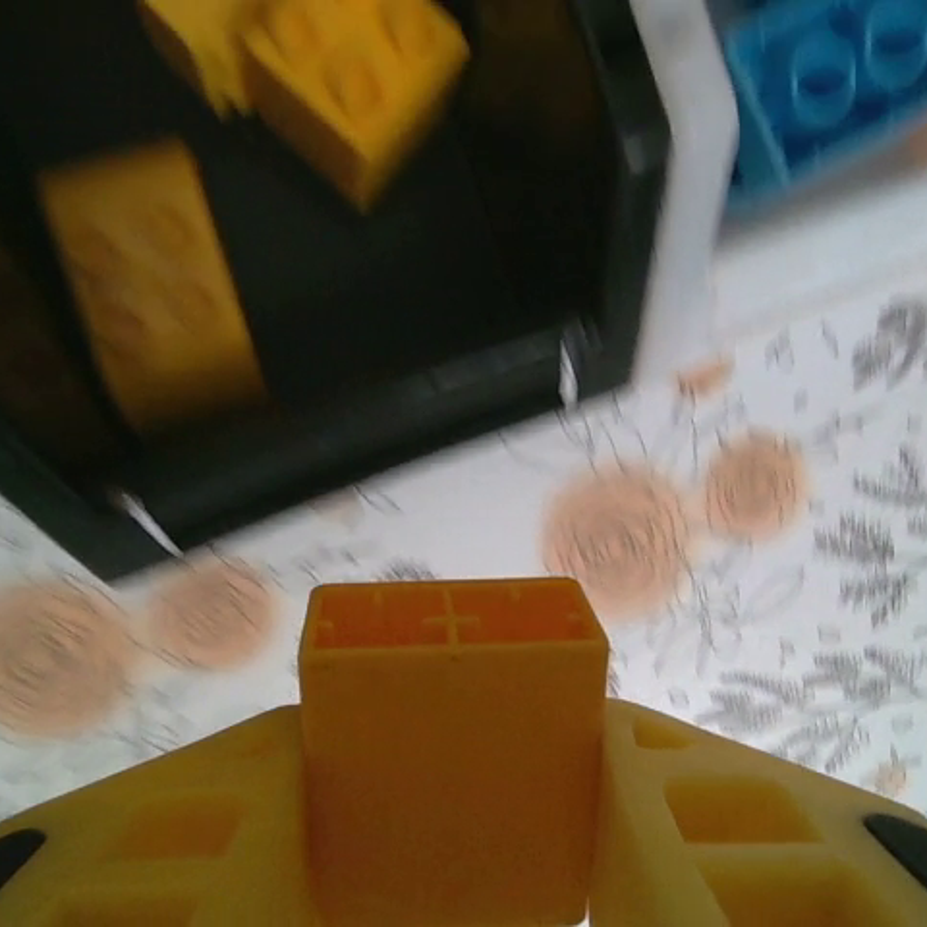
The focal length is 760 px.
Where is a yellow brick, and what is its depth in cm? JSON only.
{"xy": [132, 226], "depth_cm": 15.7}
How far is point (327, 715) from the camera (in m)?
0.07
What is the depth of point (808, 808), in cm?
6.5
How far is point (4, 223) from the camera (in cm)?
14.4
